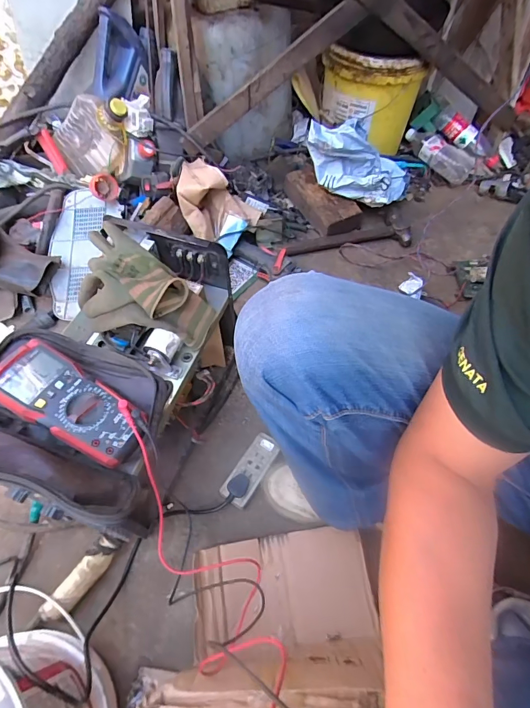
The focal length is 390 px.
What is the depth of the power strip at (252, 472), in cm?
70.4
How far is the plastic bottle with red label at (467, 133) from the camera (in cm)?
116.1
